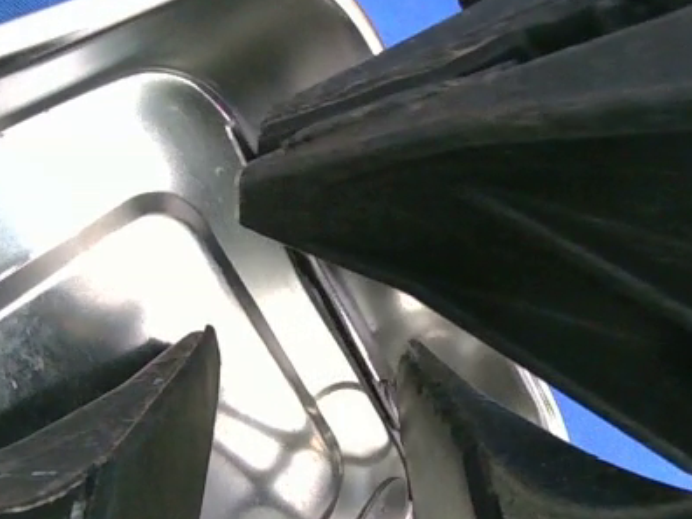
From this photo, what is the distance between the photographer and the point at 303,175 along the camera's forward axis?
0.291 feet

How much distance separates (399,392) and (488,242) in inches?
2.47

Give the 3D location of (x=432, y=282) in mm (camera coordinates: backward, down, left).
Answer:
(-97, 3, -12)

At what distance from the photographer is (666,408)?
0.091 metres

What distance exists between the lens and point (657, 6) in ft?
0.244

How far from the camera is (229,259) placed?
0.164m

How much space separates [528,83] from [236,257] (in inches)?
4.14

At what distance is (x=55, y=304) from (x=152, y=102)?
0.169 feet

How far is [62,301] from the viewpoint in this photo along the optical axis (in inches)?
5.16

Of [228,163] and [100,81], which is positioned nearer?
[100,81]

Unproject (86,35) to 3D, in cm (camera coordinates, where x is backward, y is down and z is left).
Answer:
(-10.0, -3.3, 3.9)

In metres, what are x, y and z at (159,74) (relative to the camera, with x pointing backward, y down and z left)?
(-0.155, -0.042, 0.043)

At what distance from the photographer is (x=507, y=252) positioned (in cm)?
8.5

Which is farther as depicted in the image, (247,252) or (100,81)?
(247,252)

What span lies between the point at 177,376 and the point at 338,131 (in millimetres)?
49

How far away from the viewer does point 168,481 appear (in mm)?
98

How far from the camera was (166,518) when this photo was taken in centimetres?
9.7

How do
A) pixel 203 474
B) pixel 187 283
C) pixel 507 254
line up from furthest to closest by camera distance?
pixel 187 283, pixel 203 474, pixel 507 254

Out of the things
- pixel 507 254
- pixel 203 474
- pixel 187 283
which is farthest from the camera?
pixel 187 283

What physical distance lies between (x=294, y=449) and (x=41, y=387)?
6.6 centimetres

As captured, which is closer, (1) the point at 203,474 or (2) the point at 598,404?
(2) the point at 598,404

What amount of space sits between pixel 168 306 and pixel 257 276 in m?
0.027

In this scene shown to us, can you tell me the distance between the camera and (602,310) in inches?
3.47
